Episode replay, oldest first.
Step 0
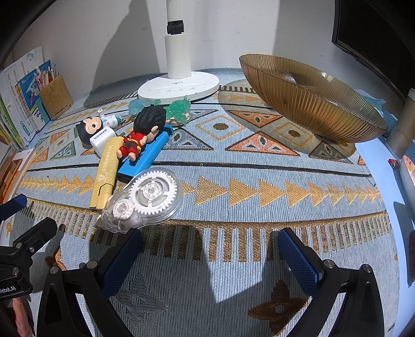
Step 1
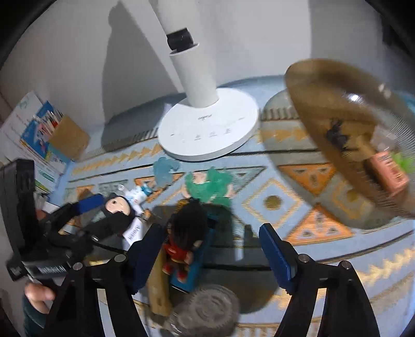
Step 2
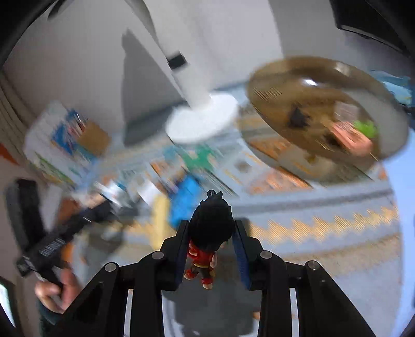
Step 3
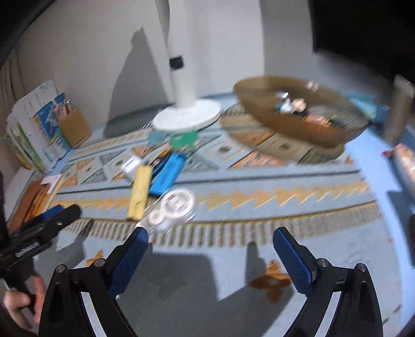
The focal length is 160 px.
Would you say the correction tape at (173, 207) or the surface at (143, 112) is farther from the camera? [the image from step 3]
the surface at (143, 112)
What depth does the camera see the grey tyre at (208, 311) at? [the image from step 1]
10.8 centimeters
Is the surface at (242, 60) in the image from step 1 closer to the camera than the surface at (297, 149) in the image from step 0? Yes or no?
no
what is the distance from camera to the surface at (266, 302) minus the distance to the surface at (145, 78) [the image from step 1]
-14.7 centimeters
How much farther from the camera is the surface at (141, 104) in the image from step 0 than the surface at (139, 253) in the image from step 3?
11.6 centimeters
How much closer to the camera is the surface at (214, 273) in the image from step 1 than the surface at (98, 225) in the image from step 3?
4.6 centimeters
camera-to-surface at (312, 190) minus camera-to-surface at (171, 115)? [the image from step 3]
-15.9 centimeters
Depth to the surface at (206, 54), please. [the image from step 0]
28.1 centimeters
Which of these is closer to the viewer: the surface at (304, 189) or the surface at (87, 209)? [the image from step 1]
the surface at (304, 189)
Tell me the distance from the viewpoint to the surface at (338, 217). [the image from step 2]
13.7 centimeters
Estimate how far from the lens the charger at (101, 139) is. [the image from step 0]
14.4 centimeters
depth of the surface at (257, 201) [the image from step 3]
17.6 centimeters
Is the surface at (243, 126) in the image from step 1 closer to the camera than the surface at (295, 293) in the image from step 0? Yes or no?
no
